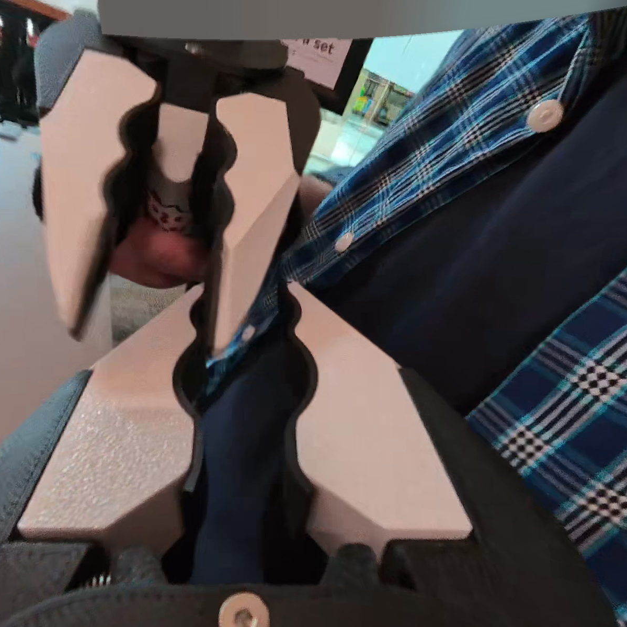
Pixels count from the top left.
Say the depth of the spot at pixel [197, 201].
Estimated at 16.0cm.
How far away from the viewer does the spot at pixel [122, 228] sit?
About 12.3cm.
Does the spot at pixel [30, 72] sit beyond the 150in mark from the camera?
No
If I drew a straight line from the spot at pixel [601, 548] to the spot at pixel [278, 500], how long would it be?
About 11.1cm.
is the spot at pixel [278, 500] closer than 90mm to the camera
No
